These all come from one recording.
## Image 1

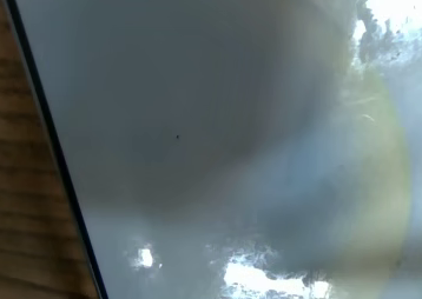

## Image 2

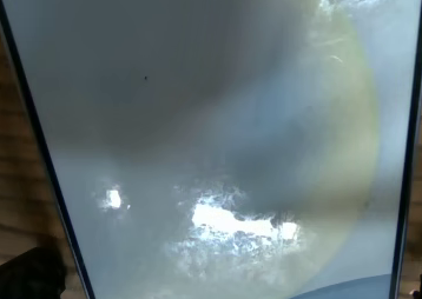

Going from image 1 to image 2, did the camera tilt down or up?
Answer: Down.
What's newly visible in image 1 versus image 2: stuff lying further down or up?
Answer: Up.
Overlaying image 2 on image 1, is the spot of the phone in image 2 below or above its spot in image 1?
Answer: Above.
